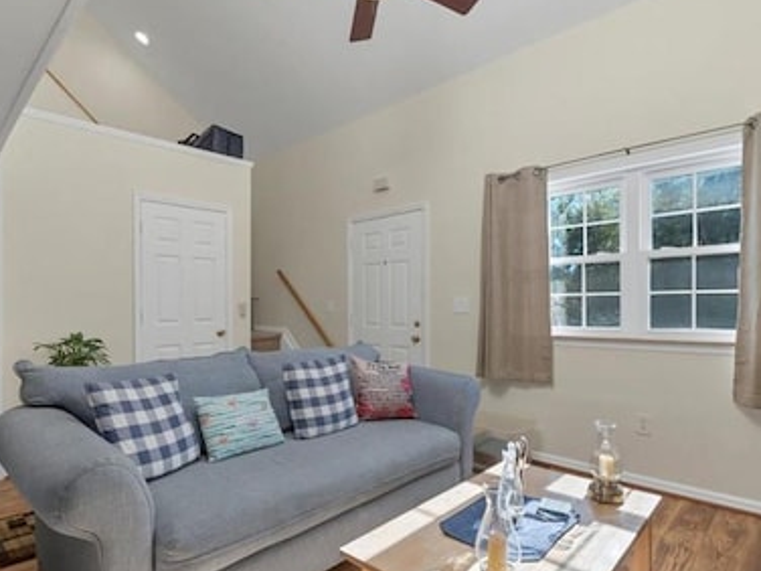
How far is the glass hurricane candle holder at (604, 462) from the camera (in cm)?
159.3
